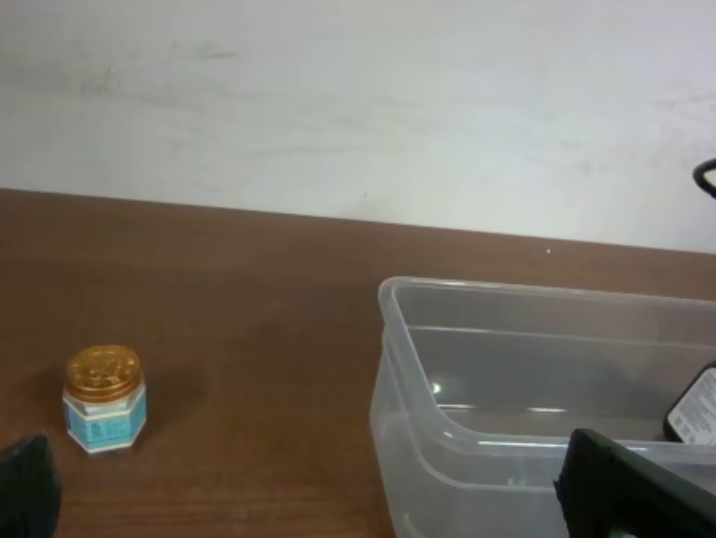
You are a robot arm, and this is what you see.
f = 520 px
To move the container at x=517, y=363 toward the middle of the image, do I slide it right or left? -> left
If each half of the frame held a separate inventory, which half's inventory, left or right, would contain the container at x=517, y=363? -> right
For 'the gripper does not have the jar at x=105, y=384 on its ___ side' to be accurate in the camera view, which word goes in the blank, left or right? -> right
